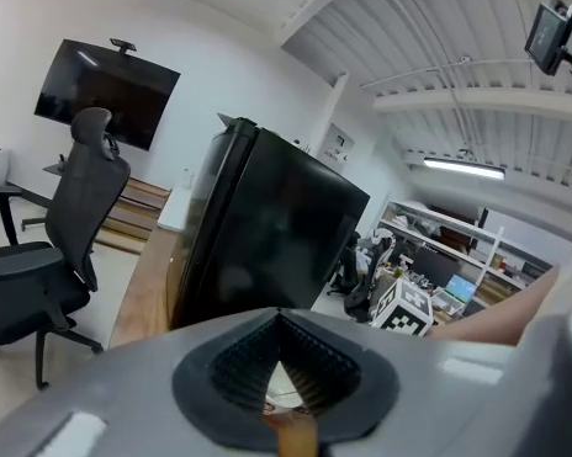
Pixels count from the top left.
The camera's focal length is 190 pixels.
depth at the spot at pixel x=430, y=152:
2.8 m
the spot at pixel x=351, y=179 camera distance:
2.6 m
the spot at pixel x=327, y=308 distance from the spot at pixel x=345, y=362:
2.5 m
distance from camera to the spot at pixel x=274, y=269:
0.4 m
straight-line distance the spot at pixel x=233, y=104 to the spot at pixel x=430, y=152:
3.4 m
